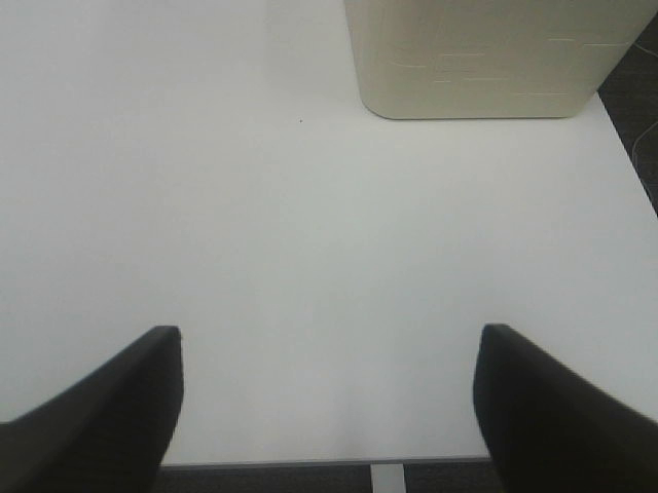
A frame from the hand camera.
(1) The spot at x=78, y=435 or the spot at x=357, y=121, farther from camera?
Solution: the spot at x=357, y=121
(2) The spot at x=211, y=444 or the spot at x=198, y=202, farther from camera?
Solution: the spot at x=198, y=202
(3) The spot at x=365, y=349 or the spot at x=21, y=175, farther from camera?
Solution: the spot at x=21, y=175
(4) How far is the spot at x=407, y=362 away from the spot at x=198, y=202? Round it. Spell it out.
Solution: twenty centimetres
